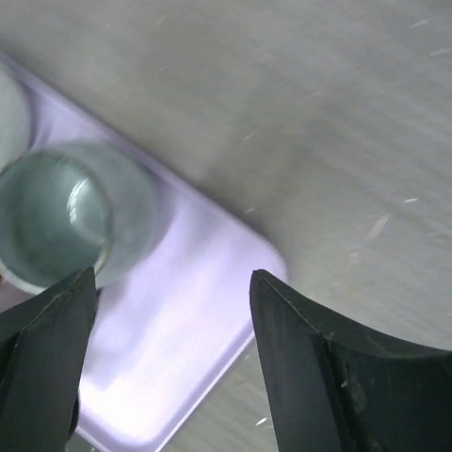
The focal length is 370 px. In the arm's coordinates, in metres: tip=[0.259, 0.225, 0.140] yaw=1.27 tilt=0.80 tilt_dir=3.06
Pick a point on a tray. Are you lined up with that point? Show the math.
Tray: pixel (174, 325)
Going straight down, the gripper lands at: (211, 238)
Gap right in the image ≈ -0.029 m
Gap up in the image ≈ -0.070 m
Image right, in the arm's axes = (cos(yaw), sin(yaw)) = (cos(1.27), sin(1.27)) = (0.296, 0.955)
Image up, in the arm's axes = (-sin(yaw), cos(yaw)) = (-0.955, 0.296)
Move = gap right * image right + gap up * image up = -0.029 * (0.296, 0.955) + (-0.070) * (-0.955, 0.296) = (0.058, -0.048) m
Target = tip + move = (0.259, 0.225) + (0.058, -0.048) = (0.317, 0.177) m
Length of the move = sqrt(0.058^2 + (-0.048)^2) = 0.075 m
Lined up (within 0.02 m)? 0.075 >= 0.02, so no
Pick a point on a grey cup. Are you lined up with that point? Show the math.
Grey cup: pixel (70, 207)
Going straight down, the gripper lands at: (211, 238)
Gap right in the image ≈ -0.109 m
Gap up in the image ≈ 0.022 m
Image right, in the arm's axes = (cos(yaw), sin(yaw)) = (cos(1.27), sin(1.27)) = (0.296, 0.955)
Image up, in the arm's axes = (-sin(yaw), cos(yaw)) = (-0.955, 0.296)
Move = gap right * image right + gap up * image up = -0.109 * (0.296, 0.955) + 0.022 * (-0.955, 0.296) = (-0.053, -0.098) m
Target = tip + move = (0.259, 0.225) + (-0.053, -0.098) = (0.206, 0.127) m
Length of the move = sqrt((-0.053)^2 + (-0.098)^2) = 0.111 m
Lined up (within 0.02 m)? 0.111 >= 0.02, so no
